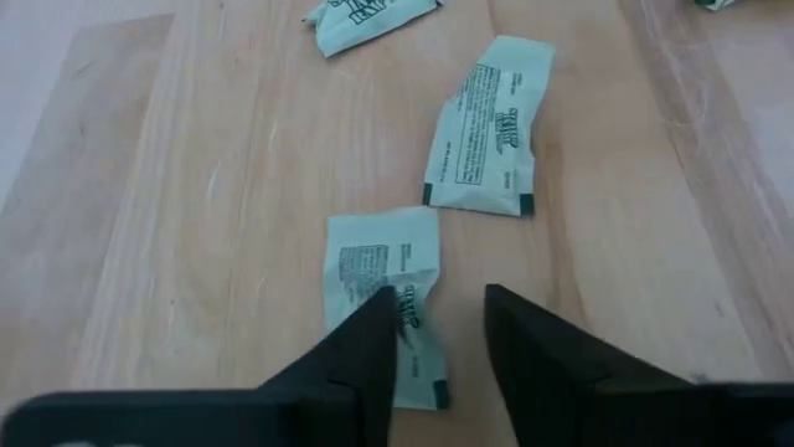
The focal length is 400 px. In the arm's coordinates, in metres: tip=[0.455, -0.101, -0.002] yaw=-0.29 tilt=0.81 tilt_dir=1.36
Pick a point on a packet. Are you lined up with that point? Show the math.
Packet: pixel (410, 325)
Spot straight below the gripper: (437, 300)
Offset right in the image ≈ -0.007 m
Offset up in the image ≈ -0.007 m
Image right, in the arm's axes = (cos(yaw), sin(yaw)) = (cos(-0.29), sin(-0.29)) = (0.958, -0.286)
Image up, in the arm's axes = (-sin(yaw), cos(yaw)) = (0.286, 0.958)
Move = offset right * image right + offset up * image up = -0.007 * (0.958, -0.286) + (-0.007) * (0.286, 0.958) = (-0.009, -0.005) m
New position = tip + move = (0.455, -0.101) + (-0.009, -0.005) = (0.446, -0.106) m
Distance to move = sqrt((-0.009)^2 + (-0.005)^2) = 0.010 m
Lined up (within 0.02 m)? 0.010 < 0.02, so yes
